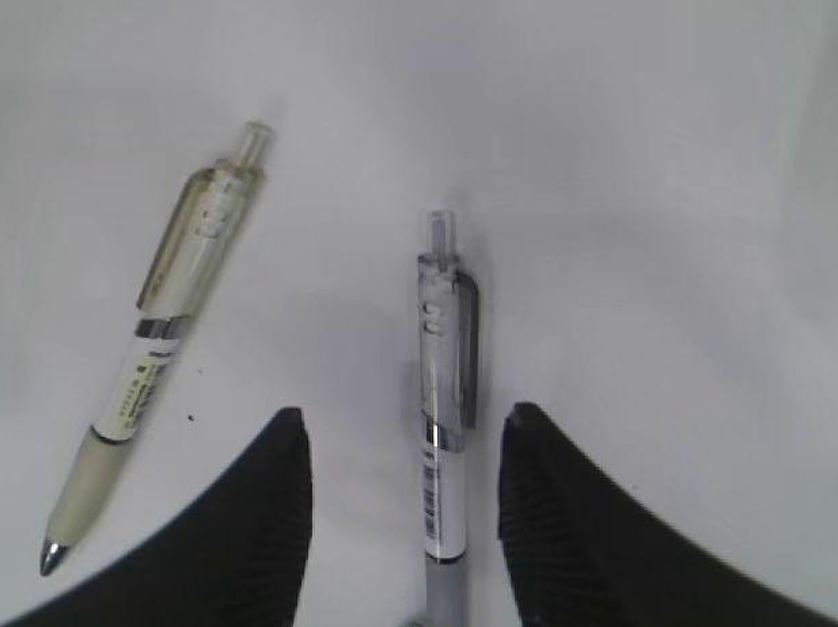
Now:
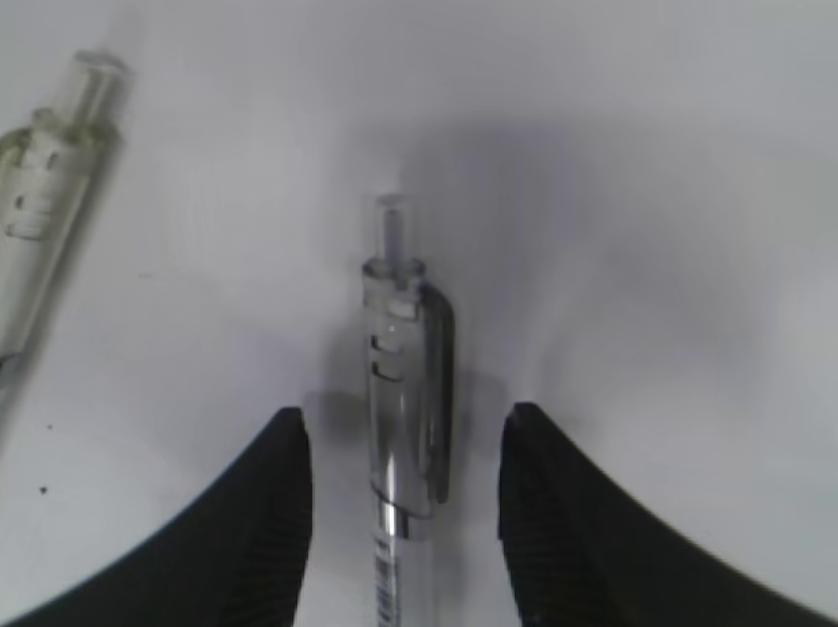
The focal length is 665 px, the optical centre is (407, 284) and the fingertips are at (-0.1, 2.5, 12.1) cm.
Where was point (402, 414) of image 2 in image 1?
[443, 359]
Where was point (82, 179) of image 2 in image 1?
[241, 200]
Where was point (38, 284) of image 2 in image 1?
[208, 267]
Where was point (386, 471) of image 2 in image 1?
[432, 399]
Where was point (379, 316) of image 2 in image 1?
[428, 289]
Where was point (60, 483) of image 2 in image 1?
[206, 412]
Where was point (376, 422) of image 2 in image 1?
[426, 365]
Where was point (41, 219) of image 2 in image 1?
[217, 224]
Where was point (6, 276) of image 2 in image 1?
[190, 260]
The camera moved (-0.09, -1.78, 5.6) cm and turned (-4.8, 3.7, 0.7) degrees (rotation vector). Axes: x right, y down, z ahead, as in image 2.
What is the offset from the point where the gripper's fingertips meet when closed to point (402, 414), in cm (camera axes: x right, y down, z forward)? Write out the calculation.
In image 1: (443, 359)
Lens distortion: small
With the camera's turn undone = (443, 359) rotated by (4.8, -3.7, -0.7) degrees = (400, 303)
Shift in y = 303 - 414 = -111 px
Pixels from centre = 303 - 284 = 19 px
Depth = (focal length * move down - pixels from centre * move ahead) / shift = (665 * (-1.78) - 19 * 5.6) / (-111) = (-1183.7 - 106.4) / (-111) = -1290.1 / (-111) = 11.6 cm
Right of the camera = (x - centre x) * depth / focal length = (402 - 407) * 11.6 / 665 = -0.1 cm
Down from the camera = (y - centre y) * depth / focal length = (414 - 284) * 11.6 / 665 = 2.3 cm
From the fingertips = (right, down, depth) - fingertips = (-0.1, 2.3, 11.6) - (-0.1, 2.5, 12.1) = (0.0, -0.2, -0.5) cm
Between the fingers? yes
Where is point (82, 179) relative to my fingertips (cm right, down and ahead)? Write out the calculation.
In image 1: (241, 200)
Lens distortion: small
With the camera's turn undone = (241, 200) rotated by (4.8, -3.7, -0.7) degrees = (190, 143)
Shift in x = 190 - 82 = 108 px
Pixels from centre = 190 - 407 = -217 px
Depth = (focal length * move right - pixels from centre * move ahead) / shift = (665 * (-0.09) - (-217) * 5.6) / 108 = (-59.85 - (-1215.2)) / 108 = 1155.35 / 108 = 10.7 cm
Right of the camera = (x - centre x) * depth / focal length = (82 - 407) * 10.7 / 665 = -5.2 cm
Down from the camera = (y - centre y) * depth / focal length = (179 - 284) * 10.7 / 665 = -1.7 cm
From the fingertips = (right, down, depth) - fingertips = (-5.2, -1.7, 10.7) - (-0.1, 2.5, 12.1) = (-5.1, -4.2, -1.4) cm
Between the fingers? no
